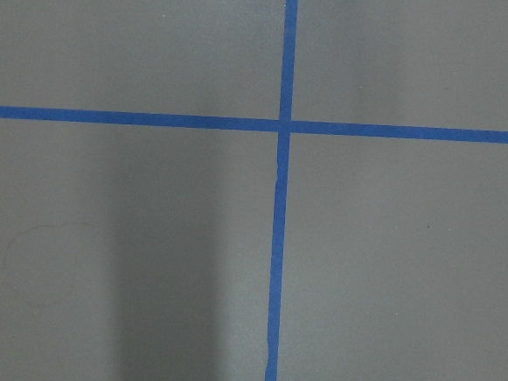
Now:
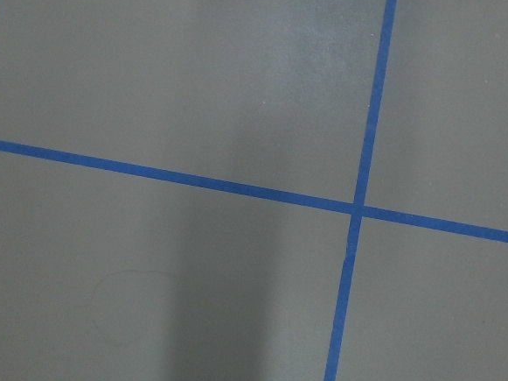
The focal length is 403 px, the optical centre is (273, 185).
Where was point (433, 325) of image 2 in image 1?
[376, 237]
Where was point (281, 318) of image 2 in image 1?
[216, 252]
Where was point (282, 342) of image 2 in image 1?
[221, 276]
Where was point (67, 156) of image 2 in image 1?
out of view
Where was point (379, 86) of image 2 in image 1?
out of view
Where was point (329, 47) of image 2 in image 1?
out of view
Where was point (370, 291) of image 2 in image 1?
[307, 211]
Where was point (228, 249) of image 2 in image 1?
[149, 187]
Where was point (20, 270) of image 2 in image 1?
out of view
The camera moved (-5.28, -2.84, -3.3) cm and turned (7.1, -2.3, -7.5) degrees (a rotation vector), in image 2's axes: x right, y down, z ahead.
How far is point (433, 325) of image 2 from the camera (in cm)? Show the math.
Same point in image 1: (376, 237)
Lens distortion: small
Without the rotation = (376, 237) rotated by (-7.1, 2.3, 7.5) degrees = (385, 304)
Disparity in x = 385 - 433 = -48 px
Pixels from centre = 385 - 273 = 112 px
Depth = (focal length * move right - pixels from centre * move ahead) / disparity = (403 * (-5.28) - 112 * (-3.3)) / (-48) = (-2127.84 - (-369.6)) / (-48) = -1758.24 / (-48) = 36.6 cm
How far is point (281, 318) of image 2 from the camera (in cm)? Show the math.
Same point in image 1: (216, 252)
Lens distortion: small
Without the rotation = (216, 252) rotated by (-7.1, 2.3, 7.5) degrees = (219, 297)
Disparity in x = 219 - 281 = -62 px
Pixels from centre = 219 - 273 = -54 px
Depth = (focal length * move right - pixels from centre * move ahead) / disparity = (403 * (-5.28) - (-54) * (-3.3)) / (-62) = (-2127.84 - 178.2) / (-62) = -2306.04 / (-62) = 37.2 cm
